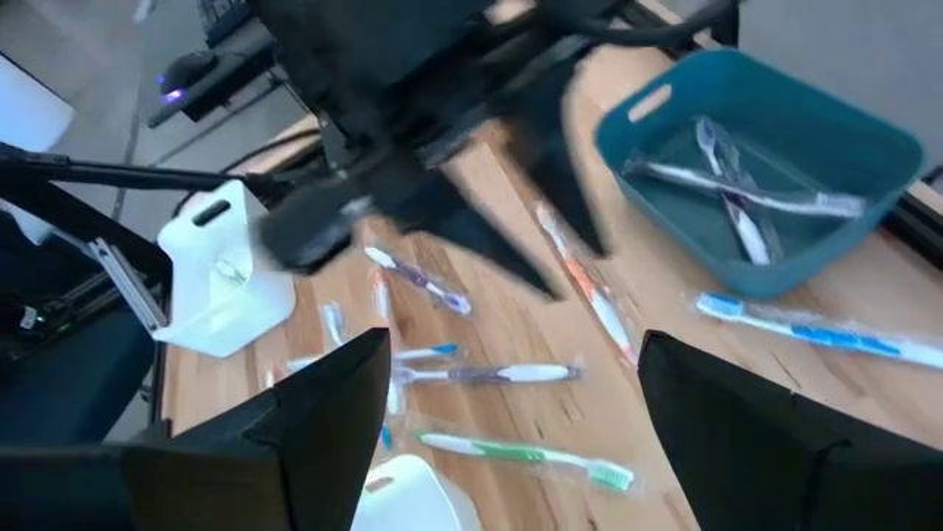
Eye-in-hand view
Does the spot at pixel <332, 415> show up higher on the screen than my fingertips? no
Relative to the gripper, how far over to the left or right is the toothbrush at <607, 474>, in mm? right 88mm
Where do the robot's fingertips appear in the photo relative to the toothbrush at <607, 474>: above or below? above
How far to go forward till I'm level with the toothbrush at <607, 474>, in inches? 7.0in
